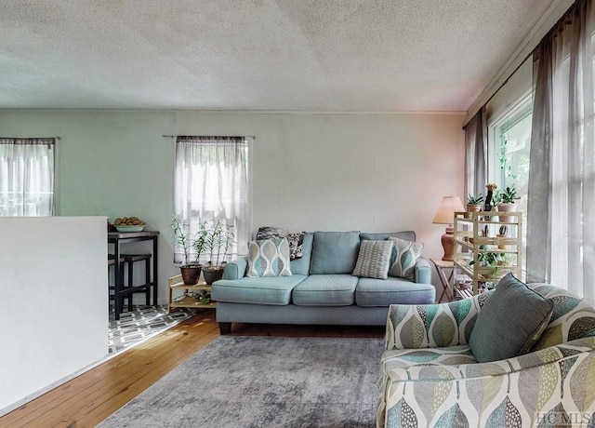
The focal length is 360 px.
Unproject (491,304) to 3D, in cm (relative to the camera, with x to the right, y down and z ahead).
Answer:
(89, 42, 163)

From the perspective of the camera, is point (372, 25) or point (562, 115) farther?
point (372, 25)

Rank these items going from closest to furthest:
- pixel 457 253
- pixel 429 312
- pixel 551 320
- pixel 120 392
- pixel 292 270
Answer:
1. pixel 551 320
2. pixel 429 312
3. pixel 120 392
4. pixel 457 253
5. pixel 292 270

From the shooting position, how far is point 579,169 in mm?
1812

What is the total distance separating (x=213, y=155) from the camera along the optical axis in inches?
178

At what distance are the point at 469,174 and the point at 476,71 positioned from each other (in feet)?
4.28

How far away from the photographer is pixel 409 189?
14.5 ft

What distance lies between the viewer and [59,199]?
15.3 ft

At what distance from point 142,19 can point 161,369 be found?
2469 mm

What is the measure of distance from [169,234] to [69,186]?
1467mm

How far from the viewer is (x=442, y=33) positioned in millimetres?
2510

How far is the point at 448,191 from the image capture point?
172 inches

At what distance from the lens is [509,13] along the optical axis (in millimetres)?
2262

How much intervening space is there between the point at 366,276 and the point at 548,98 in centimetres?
219

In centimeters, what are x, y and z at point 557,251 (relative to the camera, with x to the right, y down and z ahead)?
(148, 21, 203)

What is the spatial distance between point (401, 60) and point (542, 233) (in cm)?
172

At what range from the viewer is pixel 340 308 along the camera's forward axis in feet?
10.8

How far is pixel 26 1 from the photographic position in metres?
2.24

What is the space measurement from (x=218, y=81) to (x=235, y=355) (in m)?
2.57

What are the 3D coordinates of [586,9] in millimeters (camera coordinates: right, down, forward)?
(1439, -1018, 1771)

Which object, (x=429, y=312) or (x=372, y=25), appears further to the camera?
(x=372, y=25)

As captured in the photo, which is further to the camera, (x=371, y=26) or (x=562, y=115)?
(x=371, y=26)

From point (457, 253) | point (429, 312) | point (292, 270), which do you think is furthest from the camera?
point (292, 270)
